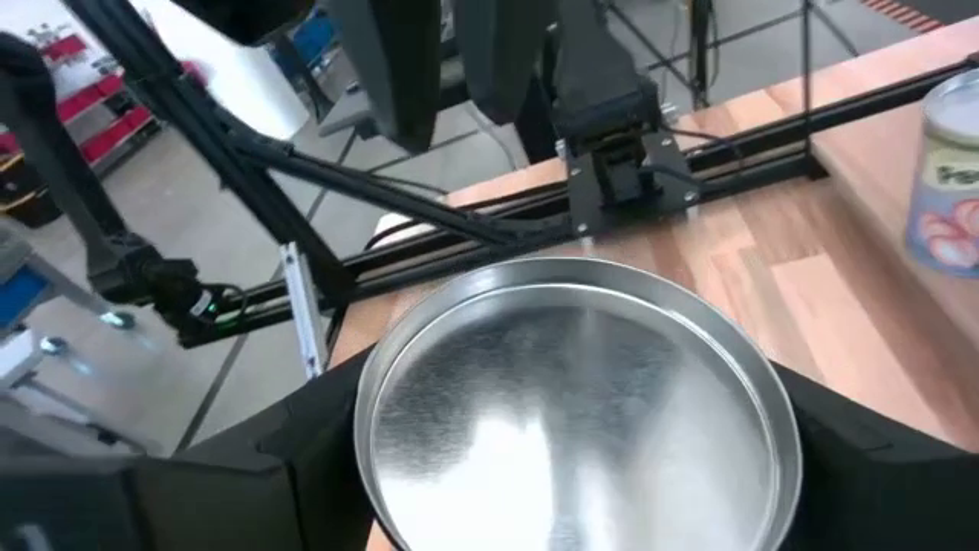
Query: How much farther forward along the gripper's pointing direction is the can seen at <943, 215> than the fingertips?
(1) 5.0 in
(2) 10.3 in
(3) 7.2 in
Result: (3)
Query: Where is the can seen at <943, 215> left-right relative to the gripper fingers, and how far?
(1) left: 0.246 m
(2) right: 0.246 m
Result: (2)
